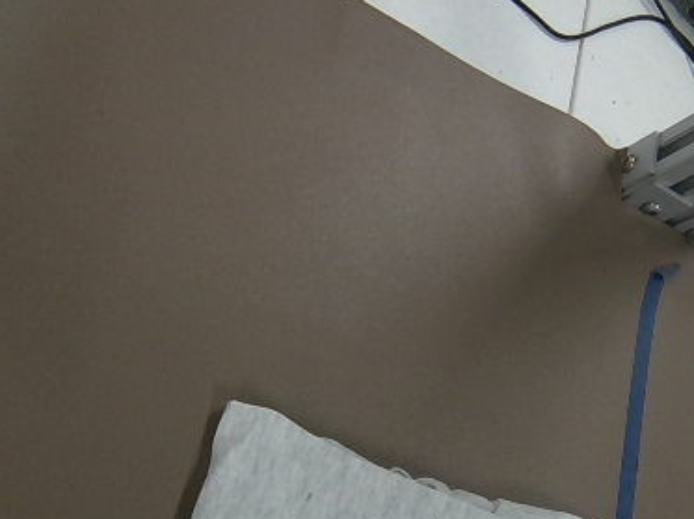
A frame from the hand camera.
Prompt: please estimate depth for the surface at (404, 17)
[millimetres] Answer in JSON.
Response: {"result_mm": 573}

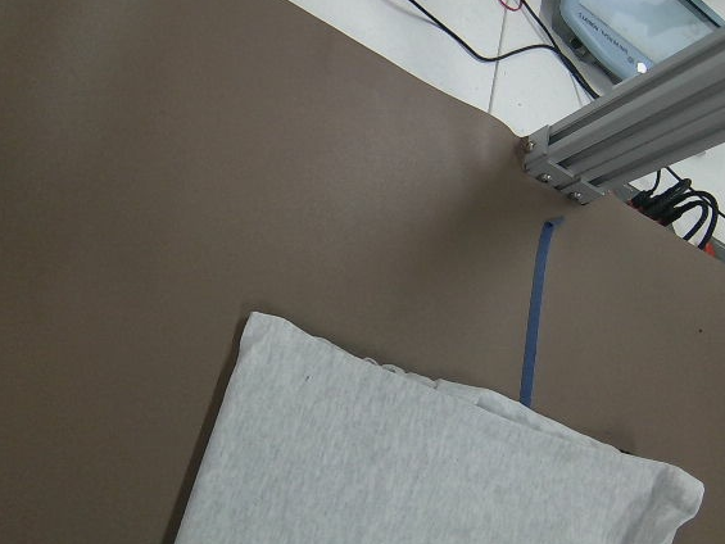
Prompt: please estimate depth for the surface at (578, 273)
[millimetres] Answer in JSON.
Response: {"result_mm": 456}

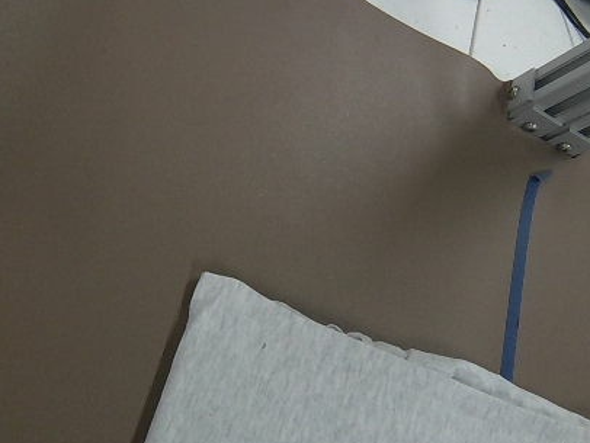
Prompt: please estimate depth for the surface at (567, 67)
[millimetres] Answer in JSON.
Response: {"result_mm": 414}

